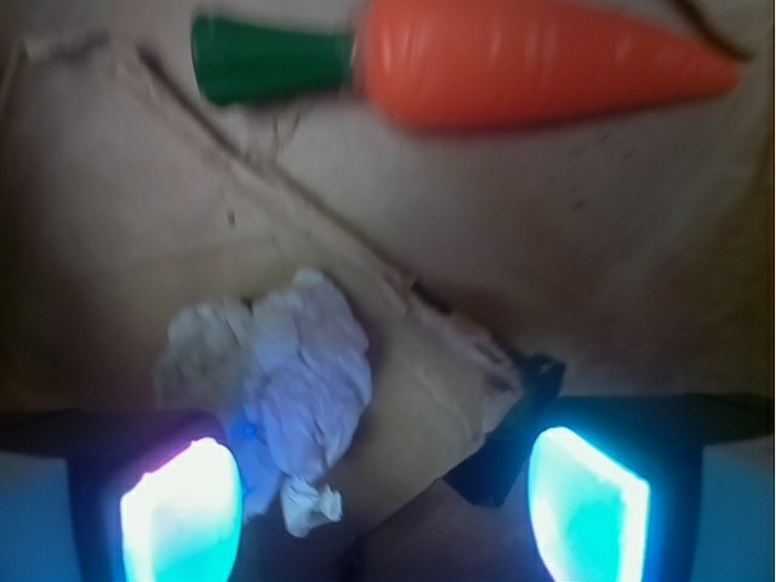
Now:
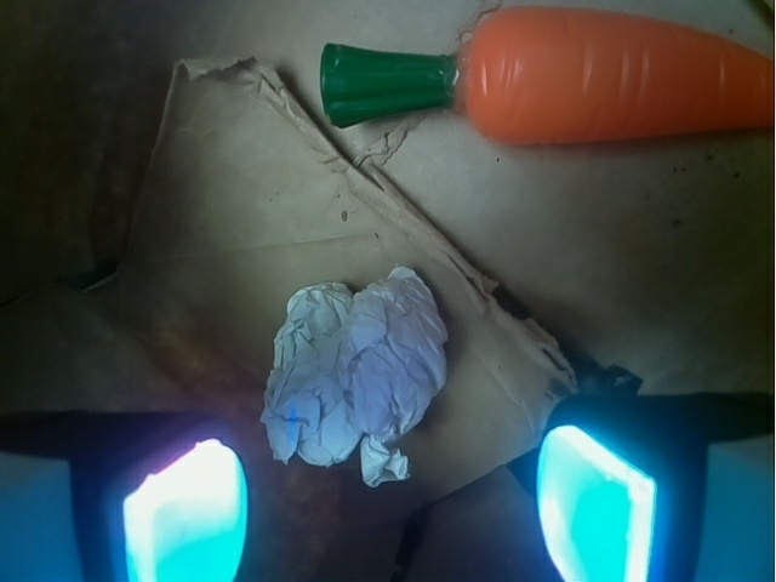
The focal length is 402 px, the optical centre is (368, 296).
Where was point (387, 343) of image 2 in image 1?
[302, 360]
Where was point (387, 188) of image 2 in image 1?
[281, 184]
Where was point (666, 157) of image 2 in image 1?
[564, 138]
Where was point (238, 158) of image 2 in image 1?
[91, 157]
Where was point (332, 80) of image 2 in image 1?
[208, 54]
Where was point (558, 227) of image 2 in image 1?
[468, 217]
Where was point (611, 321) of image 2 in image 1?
[528, 309]
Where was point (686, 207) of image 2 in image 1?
[587, 188]
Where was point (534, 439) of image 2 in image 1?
[472, 444]
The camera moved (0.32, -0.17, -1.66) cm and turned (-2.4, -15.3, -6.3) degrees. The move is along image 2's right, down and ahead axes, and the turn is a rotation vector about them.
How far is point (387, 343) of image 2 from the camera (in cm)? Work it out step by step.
Same point in image 1: (302, 360)
Lens distortion: small
Without the rotation = (302, 360) rotated by (2.4, 15.3, 6.3) degrees = (404, 341)
Disparity in x = 404 − 387 = 17 px
Pixels from centre = 404 − 368 = 36 px
Depth = (focal length × move right − pixels from centre × move ahead) ÷ disparity = (402 × 0.32 − 36 × (-1.66)) ÷ 17 = (128.64 − (-59.76)) ÷ 17 = 188.4 ÷ 17 = 11.1 cm
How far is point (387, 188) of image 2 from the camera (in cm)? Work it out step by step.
Same point in image 1: (281, 184)
Lens distortion: small
Without the rotation = (281, 184) rotated by (2.4, 15.3, 6.3) degrees = (403, 165)
Disparity in y = 165 − 188 = -23 px
Pixels from centre = 165 − 296 = -131 px
Depth = (focal length × move down − pixels from centre × move ahead) ÷ disparity = (402 × (-0.17) − (-131) × (-1.66)) ÷ (-23) = (-68.34 − 217.46) ÷ (-23) = -285.8 ÷ (-23) = 12.4 cm
